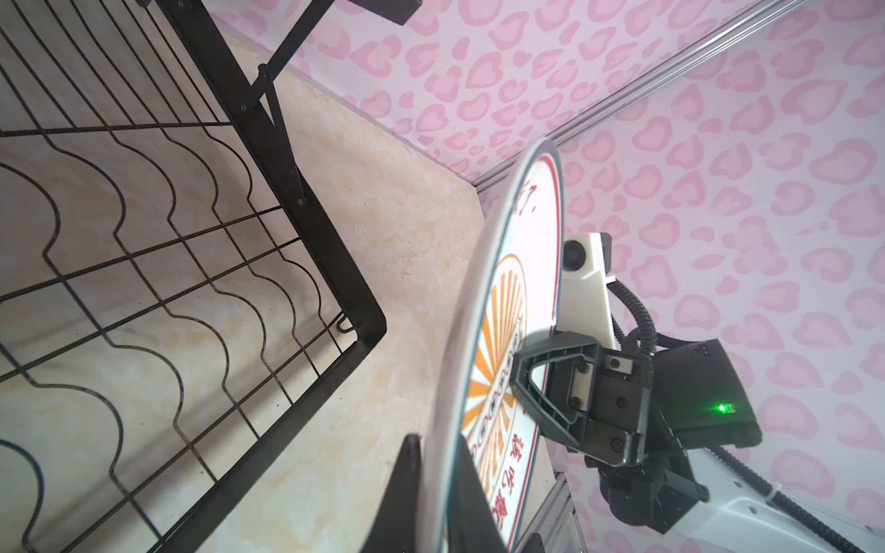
Operator: Which gripper-frame move puts the fingers right at the plate @ (505, 309)? Report lengths in cm.
Robot: right 3.6cm / up 0.6cm / forward 6.6cm
Operator: How far is the dish rack @ (191, 315) displaced sideways from the gripper fingers? Report lengths in cm.
Robot: left 19.3cm
Operator: Estimate how much forward motion is left before the fingertips draw level with the dish rack @ (191, 315). Report lengths in cm.
Robot: approximately 14.6cm
